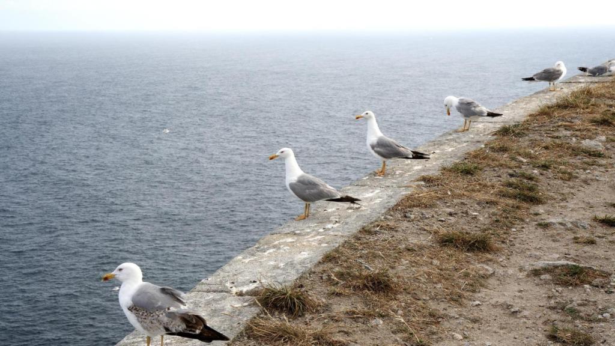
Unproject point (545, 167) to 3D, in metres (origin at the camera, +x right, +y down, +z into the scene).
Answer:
(4.29, -0.09, 10.65)

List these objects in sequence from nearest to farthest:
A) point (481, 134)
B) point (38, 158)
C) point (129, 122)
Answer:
point (481, 134)
point (38, 158)
point (129, 122)

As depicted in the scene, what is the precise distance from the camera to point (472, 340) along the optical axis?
227 inches

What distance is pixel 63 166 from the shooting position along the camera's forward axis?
45.3m

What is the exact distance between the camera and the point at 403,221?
8.59 meters

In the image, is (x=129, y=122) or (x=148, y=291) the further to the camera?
(x=129, y=122)

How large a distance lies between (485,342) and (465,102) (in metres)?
11.0

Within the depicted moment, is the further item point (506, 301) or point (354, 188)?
point (354, 188)

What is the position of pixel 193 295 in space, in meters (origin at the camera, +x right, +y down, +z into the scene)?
(-1.33, 1.42, 6.86)

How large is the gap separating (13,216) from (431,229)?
111 feet

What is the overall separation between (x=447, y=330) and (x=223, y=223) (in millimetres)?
28546

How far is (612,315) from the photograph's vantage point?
235 inches

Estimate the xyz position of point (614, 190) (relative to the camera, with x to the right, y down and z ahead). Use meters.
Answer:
(5.01, 0.29, 9.66)

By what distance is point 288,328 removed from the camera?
5.68 meters

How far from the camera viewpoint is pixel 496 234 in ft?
26.7

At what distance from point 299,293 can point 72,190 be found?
37.5 meters

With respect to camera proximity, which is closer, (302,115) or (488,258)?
(488,258)

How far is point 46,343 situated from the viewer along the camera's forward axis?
926 inches

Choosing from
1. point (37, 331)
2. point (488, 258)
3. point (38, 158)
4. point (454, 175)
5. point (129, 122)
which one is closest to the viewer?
point (488, 258)

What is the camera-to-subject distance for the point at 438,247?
7695 mm

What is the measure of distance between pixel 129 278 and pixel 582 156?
889cm

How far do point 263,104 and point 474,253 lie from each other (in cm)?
6439

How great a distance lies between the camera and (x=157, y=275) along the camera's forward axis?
27.1 m
